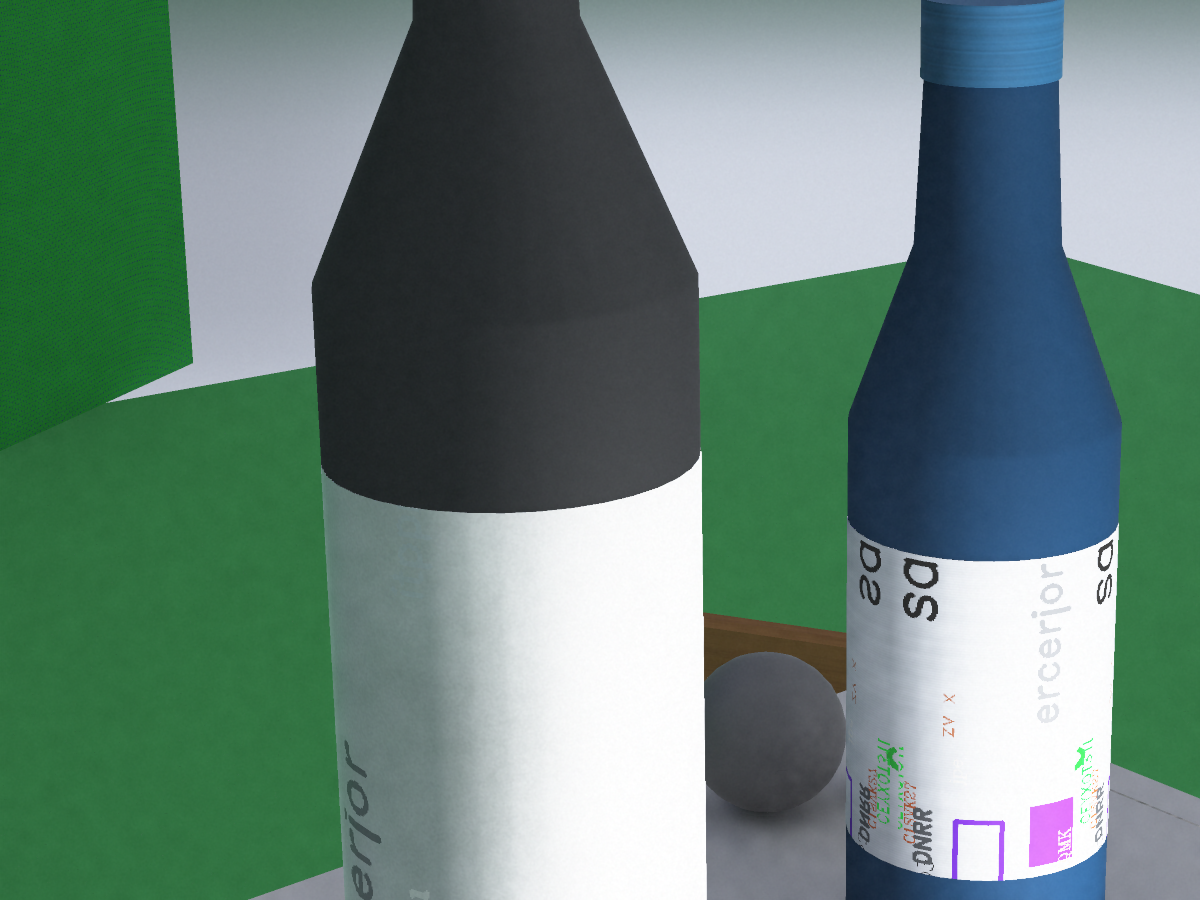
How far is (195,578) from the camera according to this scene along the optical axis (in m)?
4.736

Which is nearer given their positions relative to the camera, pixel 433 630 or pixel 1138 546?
pixel 433 630

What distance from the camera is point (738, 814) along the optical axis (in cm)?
73.6

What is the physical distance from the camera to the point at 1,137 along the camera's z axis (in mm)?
5372

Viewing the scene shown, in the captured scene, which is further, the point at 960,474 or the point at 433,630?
the point at 960,474

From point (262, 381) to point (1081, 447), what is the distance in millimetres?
5405

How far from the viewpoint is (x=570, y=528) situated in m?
0.516

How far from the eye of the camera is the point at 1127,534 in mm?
4844

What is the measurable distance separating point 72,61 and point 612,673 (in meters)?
5.207

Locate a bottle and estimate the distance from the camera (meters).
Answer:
[982,506], 0.581 meters

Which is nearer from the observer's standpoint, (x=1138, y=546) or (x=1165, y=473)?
(x=1138, y=546)

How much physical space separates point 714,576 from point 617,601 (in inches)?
164.18

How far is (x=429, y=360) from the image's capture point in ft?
1.661

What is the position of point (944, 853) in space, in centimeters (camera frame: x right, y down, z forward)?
(7.6, 8.9, 60.7)

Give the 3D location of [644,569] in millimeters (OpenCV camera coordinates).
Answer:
(9, 23, 527)

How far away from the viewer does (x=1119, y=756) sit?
3.930 m

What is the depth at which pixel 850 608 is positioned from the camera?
2.016 ft

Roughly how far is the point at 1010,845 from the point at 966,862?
0.41 inches
